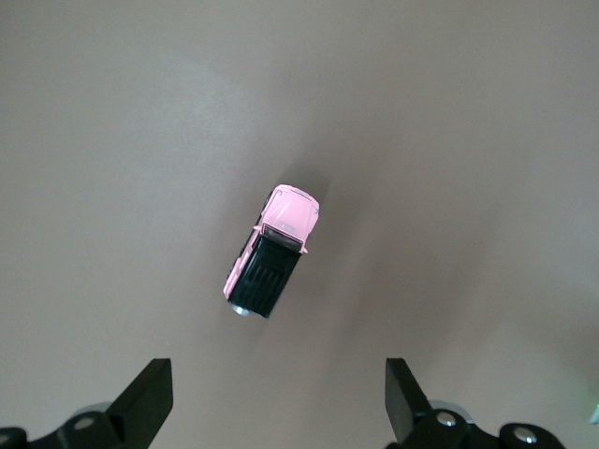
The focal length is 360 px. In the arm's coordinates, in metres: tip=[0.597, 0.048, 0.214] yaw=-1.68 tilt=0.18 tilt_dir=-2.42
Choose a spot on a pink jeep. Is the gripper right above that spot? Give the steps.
Pink jeep: pixel (275, 245)
Where the gripper would land: (265, 258)
Error right in the image ≈ 0.009 m
Error up in the image ≈ 0.011 m
Image right, in the arm's axes = (cos(yaw), sin(yaw)) = (cos(-1.68), sin(-1.68)) = (-0.109, -0.994)
Image up, in the arm's axes = (-sin(yaw), cos(yaw)) = (0.994, -0.109)
Move = error right × image right + error up × image up = 0.009 × (-0.109, -0.994) + 0.011 × (0.994, -0.109) = (0.010, -0.010) m
New position = tip + move = (0.597, 0.048) + (0.010, -0.010) = (0.607, 0.038) m
Length of the move = √(0.010² + (-0.010)²) = 0.014 m
Lined up (within 0.02 m)? 0.014 < 0.02, so yes
